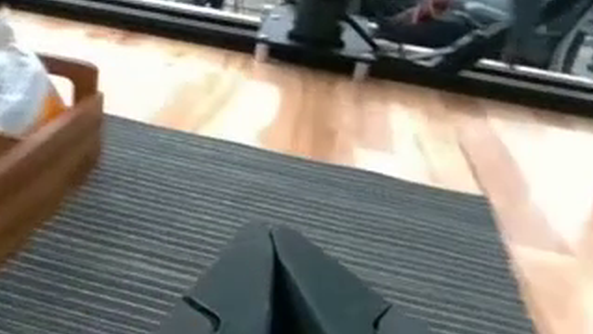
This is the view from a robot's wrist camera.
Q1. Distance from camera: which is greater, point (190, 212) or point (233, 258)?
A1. Point (190, 212)

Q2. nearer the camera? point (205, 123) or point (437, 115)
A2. Point (205, 123)

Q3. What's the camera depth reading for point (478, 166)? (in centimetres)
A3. 48.1 centimetres

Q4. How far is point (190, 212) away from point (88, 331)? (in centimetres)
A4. 11.1 centimetres

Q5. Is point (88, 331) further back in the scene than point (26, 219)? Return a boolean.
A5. False

